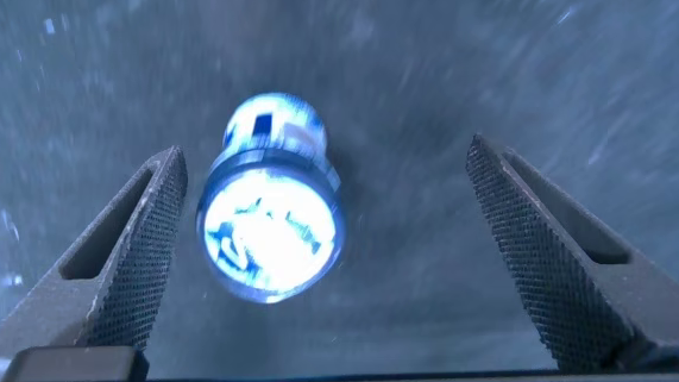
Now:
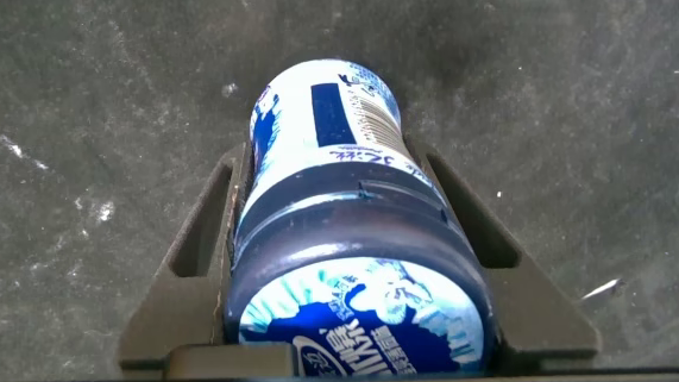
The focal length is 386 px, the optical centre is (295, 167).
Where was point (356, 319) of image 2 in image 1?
out of view
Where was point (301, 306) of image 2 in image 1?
out of view
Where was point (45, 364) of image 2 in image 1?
[478, 85]
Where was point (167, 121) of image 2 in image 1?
out of view
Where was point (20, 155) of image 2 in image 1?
out of view
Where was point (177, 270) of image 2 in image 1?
on the gripper
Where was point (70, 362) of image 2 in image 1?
[494, 93]
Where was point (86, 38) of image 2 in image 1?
out of view
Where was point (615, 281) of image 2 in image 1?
out of view
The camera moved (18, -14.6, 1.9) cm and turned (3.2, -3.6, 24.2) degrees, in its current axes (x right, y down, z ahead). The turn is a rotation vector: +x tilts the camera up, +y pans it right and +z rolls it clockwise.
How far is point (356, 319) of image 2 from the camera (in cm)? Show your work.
Same point in image 1: out of view, so can't triangulate
Estimated depth: about 5.6 cm
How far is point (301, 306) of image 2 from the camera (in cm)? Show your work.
Same point in image 1: out of view, so can't triangulate
Estimated depth: about 5.6 cm
